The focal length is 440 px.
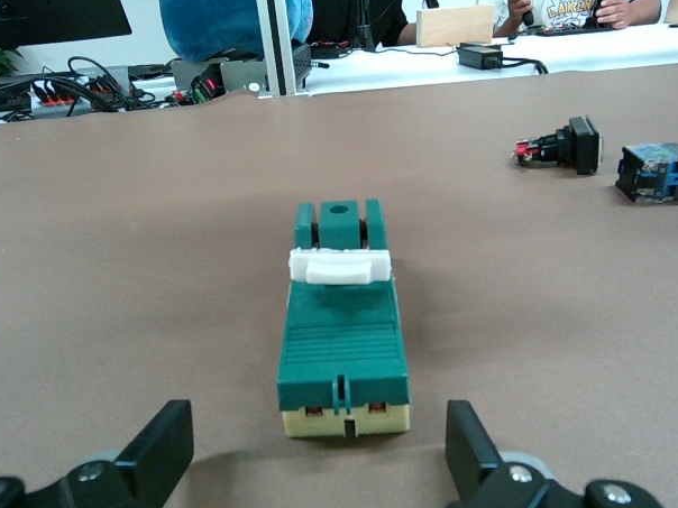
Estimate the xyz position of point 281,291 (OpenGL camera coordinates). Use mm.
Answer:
(-32, -20, -239)

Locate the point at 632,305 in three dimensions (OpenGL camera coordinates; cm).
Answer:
(14.0, -2.5, -20.3)

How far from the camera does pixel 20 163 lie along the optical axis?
1.642 ft

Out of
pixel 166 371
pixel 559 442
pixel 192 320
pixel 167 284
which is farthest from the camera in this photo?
pixel 167 284

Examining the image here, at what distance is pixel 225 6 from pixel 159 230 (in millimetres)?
625

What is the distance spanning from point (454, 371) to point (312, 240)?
0.271 feet

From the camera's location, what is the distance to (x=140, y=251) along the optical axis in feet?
0.955

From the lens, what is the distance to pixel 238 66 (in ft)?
2.550

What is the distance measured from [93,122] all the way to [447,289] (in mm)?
638

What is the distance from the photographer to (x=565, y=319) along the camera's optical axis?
19.9 centimetres

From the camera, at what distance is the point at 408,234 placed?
282mm

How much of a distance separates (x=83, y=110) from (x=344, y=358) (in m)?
0.789

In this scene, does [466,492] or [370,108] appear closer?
[466,492]

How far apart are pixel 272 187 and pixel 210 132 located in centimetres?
22.2

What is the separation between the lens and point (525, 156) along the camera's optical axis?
361mm

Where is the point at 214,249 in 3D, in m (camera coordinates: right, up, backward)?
(-0.081, 0.003, -0.286)

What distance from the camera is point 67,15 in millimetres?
879

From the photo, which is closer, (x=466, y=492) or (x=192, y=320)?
(x=466, y=492)

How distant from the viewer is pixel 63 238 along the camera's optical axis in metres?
0.318

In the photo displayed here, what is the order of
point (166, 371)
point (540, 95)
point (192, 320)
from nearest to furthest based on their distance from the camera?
point (166, 371) < point (192, 320) < point (540, 95)

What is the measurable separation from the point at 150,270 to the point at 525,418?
0.221m

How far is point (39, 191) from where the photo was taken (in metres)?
0.412
